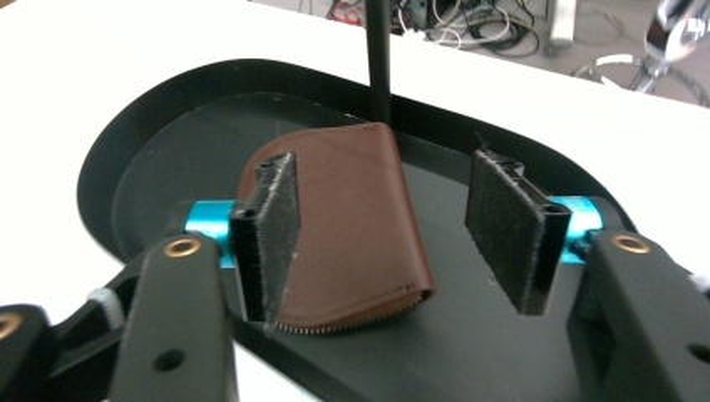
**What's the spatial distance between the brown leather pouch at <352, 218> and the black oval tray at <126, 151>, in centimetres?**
16.4 centimetres

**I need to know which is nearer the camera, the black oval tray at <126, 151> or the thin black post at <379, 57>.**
the thin black post

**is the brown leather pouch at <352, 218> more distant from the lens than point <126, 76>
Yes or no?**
no

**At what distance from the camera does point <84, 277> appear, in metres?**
0.196 metres

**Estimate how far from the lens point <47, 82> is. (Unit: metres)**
0.304 metres

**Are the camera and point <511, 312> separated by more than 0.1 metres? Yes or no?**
yes

